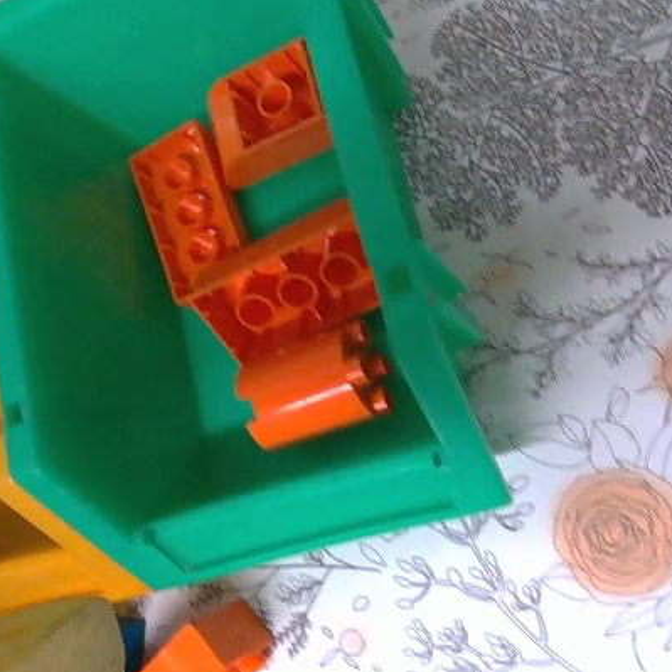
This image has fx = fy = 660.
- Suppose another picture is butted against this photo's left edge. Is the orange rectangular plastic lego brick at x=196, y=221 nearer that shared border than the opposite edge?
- yes
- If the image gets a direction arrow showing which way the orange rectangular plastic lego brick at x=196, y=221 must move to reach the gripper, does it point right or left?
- right
